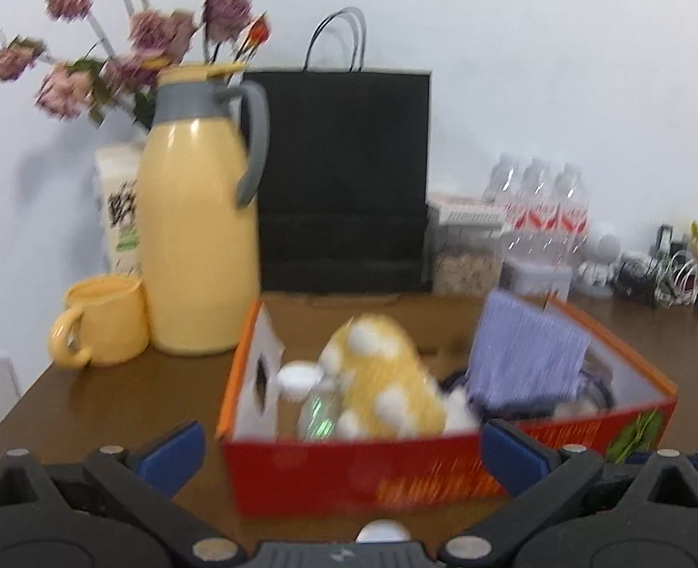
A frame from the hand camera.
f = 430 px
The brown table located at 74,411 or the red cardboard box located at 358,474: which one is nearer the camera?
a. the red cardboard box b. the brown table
a. the red cardboard box
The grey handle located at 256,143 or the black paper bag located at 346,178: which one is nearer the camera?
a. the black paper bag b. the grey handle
b. the grey handle
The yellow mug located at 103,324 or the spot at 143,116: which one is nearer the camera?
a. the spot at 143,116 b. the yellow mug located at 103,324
b. the yellow mug located at 103,324
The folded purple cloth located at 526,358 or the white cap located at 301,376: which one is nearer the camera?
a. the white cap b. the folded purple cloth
b. the folded purple cloth
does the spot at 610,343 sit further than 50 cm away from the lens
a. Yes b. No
b. No
